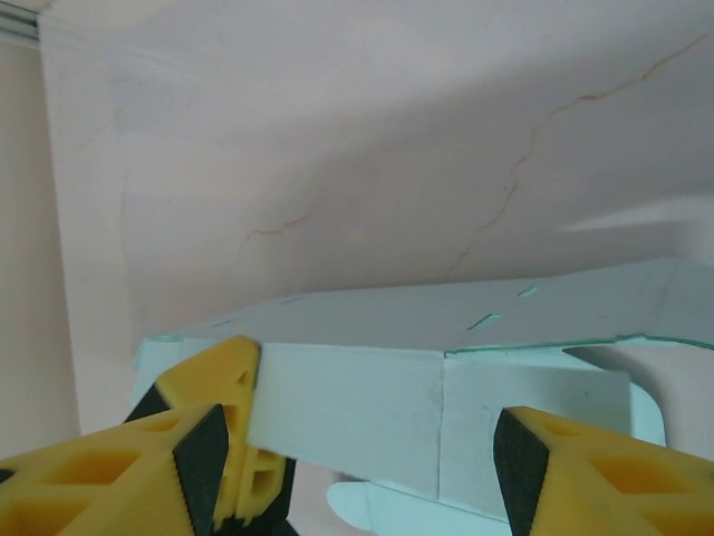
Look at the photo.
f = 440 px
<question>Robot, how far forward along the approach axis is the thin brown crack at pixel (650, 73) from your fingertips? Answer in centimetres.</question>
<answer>14.1</answer>
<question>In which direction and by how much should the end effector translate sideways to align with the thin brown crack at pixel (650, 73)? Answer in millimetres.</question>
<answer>right: 127</answer>
